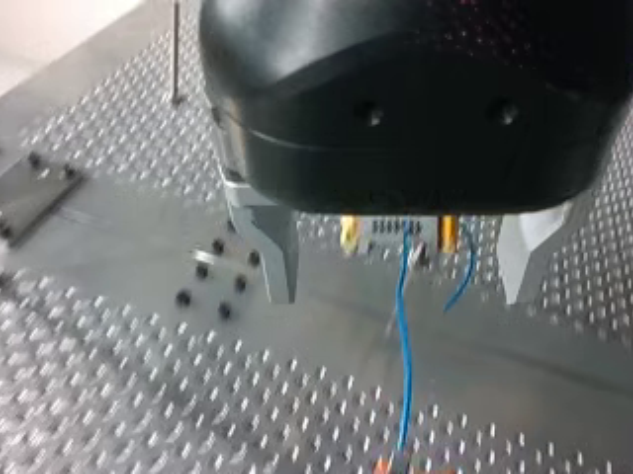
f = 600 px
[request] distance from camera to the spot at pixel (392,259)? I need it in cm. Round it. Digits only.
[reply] 51
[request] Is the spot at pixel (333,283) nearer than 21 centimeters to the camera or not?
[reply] no
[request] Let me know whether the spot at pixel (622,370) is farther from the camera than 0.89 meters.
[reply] no
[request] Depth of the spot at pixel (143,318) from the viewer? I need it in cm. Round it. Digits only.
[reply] 42
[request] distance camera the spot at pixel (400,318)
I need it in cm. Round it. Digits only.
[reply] 44
